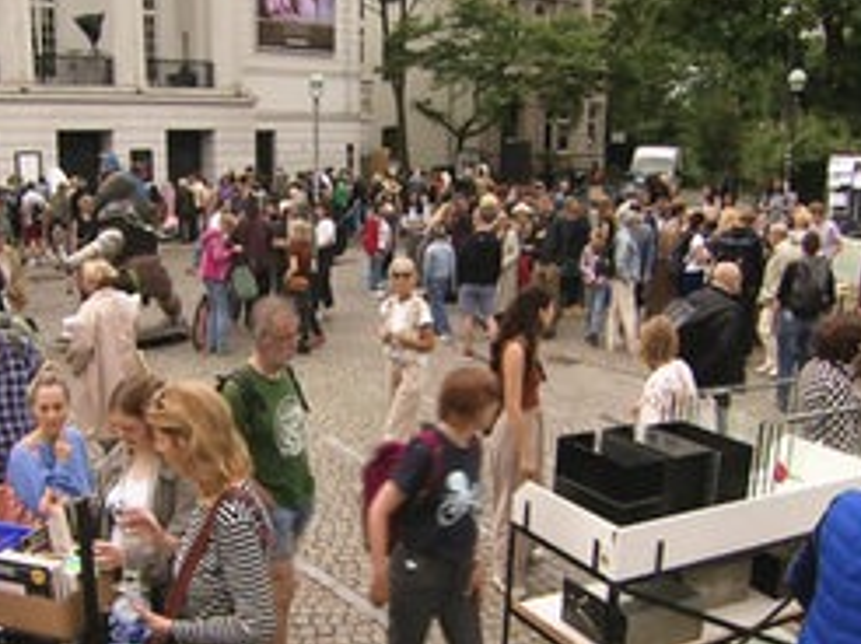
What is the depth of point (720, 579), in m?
4.719
